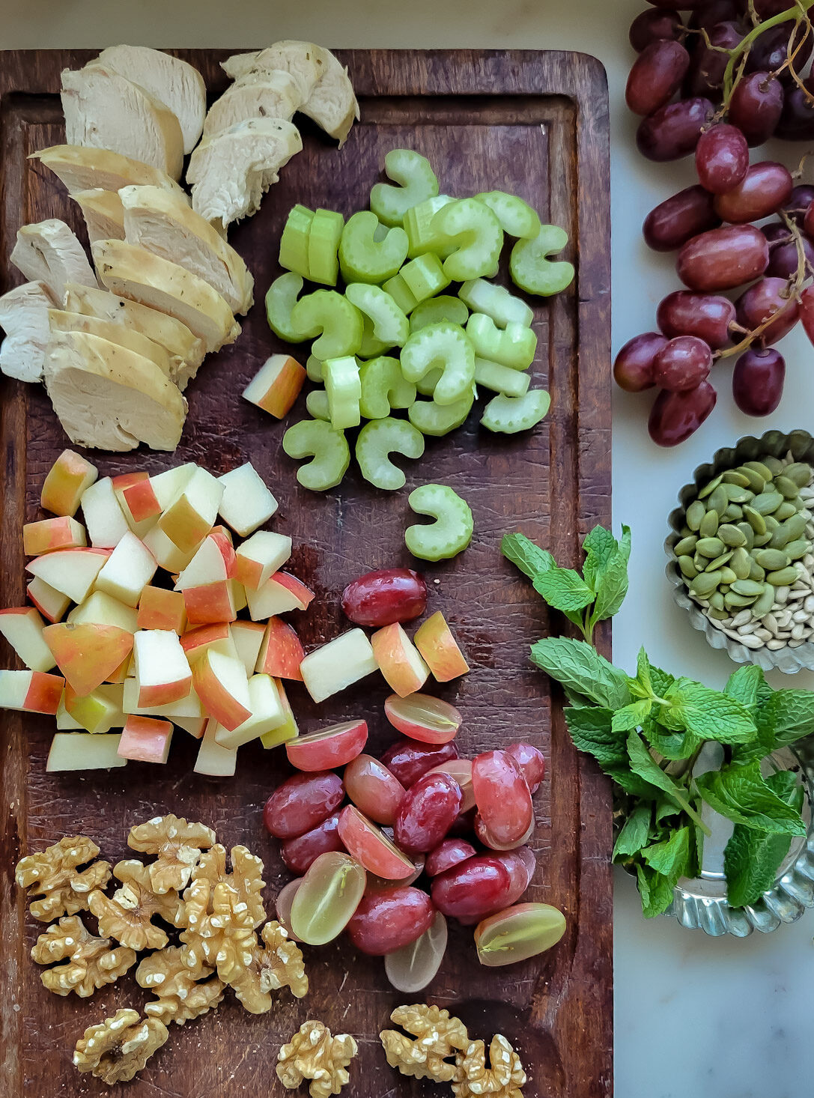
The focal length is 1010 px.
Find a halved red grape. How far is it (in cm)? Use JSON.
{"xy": [302, 804], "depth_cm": 30.7}
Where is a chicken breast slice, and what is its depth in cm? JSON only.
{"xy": [166, 290], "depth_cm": 29.5}
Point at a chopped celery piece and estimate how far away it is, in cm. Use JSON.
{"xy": [442, 357], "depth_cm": 30.8}
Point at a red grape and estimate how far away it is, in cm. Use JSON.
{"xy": [390, 920], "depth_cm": 29.8}
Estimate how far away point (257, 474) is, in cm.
32.3
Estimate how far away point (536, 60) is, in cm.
32.2
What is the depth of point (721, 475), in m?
0.32
